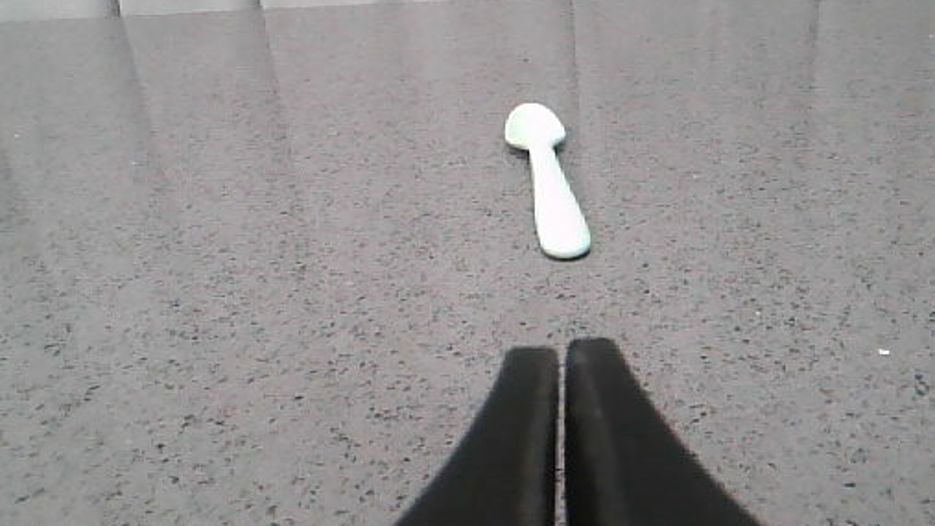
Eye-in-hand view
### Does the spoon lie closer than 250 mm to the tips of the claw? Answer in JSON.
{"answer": false}

